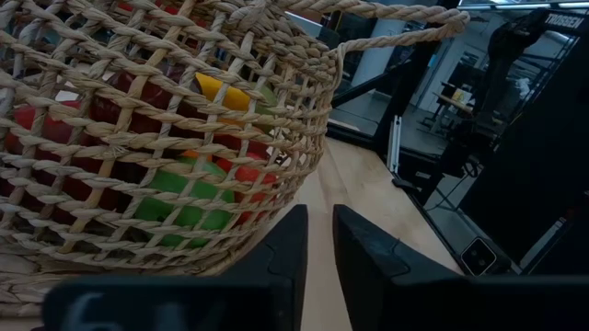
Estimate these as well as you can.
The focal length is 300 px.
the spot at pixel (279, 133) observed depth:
24 centimetres
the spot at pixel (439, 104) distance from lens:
472 centimetres
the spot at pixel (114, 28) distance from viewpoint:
18 centimetres
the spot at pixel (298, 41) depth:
24 centimetres
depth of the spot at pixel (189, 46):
19 centimetres
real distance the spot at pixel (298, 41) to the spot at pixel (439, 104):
510 centimetres
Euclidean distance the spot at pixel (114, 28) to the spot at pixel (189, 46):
4 centimetres
